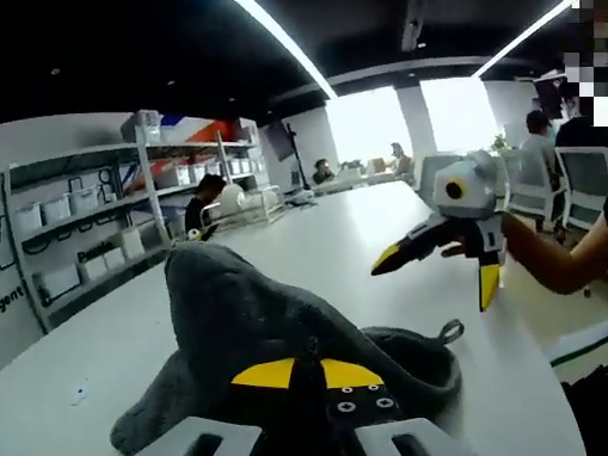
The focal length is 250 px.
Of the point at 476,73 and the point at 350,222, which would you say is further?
the point at 476,73

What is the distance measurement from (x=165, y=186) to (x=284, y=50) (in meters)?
2.529

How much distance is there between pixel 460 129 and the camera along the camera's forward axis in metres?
4.634

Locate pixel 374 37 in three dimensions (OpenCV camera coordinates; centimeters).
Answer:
(110.3, -307.5, 309.6)

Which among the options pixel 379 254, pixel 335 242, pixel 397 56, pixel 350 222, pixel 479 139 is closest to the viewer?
pixel 379 254

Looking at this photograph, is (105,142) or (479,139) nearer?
(105,142)

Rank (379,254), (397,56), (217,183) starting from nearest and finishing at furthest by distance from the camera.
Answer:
(379,254) → (217,183) → (397,56)

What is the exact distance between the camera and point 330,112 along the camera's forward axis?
18.000ft

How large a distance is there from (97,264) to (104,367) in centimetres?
205.0

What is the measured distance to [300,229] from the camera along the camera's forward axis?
954mm

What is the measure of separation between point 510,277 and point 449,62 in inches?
214.63

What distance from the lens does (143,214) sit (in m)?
2.618

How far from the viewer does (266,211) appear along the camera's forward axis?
1.260m

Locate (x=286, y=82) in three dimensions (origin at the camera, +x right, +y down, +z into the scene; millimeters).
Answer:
(-340, -2783, 4280)

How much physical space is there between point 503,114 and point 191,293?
685.8cm

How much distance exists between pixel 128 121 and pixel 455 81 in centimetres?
625.5

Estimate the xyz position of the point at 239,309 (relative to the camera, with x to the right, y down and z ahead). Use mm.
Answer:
(-41, 51, 150)

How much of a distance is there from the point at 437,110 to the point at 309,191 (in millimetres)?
4851

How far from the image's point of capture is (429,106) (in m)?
4.768

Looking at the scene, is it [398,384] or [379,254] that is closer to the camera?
[398,384]

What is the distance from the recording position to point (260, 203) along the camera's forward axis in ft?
4.077

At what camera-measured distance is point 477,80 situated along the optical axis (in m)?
4.168

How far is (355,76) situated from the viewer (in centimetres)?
440.5
